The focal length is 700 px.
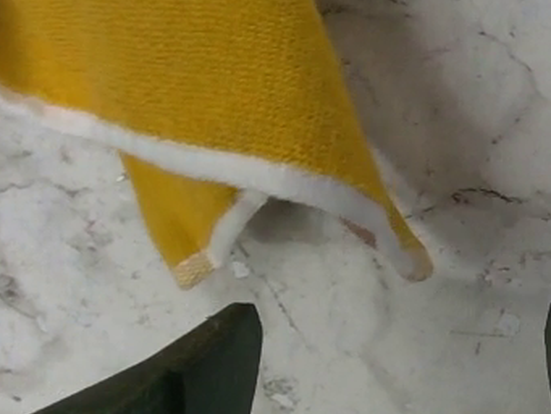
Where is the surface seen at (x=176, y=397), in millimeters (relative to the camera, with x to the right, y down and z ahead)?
(-13, 27, 104)

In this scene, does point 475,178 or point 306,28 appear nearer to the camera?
point 306,28

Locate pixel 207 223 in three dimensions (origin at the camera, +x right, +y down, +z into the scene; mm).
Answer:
(-16, 4, 185)

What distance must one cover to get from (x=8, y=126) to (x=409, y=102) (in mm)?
130

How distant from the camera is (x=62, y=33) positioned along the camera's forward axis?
0.549 ft

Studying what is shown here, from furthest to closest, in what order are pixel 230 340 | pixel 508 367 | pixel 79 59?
1. pixel 508 367
2. pixel 79 59
3. pixel 230 340

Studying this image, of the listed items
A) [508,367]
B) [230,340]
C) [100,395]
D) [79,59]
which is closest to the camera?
[100,395]

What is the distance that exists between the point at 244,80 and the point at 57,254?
138mm

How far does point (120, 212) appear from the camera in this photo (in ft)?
0.767

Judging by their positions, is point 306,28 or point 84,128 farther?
point 84,128

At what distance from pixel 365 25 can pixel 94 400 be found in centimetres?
12.0

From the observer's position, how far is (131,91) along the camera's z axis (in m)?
0.149

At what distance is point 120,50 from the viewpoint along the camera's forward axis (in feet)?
0.494

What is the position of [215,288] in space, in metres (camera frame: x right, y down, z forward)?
(-0.017, 0.026, 0.227)

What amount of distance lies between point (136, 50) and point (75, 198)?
0.102 meters

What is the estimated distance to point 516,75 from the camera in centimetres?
16.9

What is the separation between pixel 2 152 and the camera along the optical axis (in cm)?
24.7

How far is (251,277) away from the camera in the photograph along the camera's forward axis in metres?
0.220

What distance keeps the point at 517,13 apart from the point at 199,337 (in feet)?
0.352

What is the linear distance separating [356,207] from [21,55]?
0.092 metres

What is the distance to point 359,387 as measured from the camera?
215 mm

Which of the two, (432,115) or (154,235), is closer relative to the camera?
(432,115)

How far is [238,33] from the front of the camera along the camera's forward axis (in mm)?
135
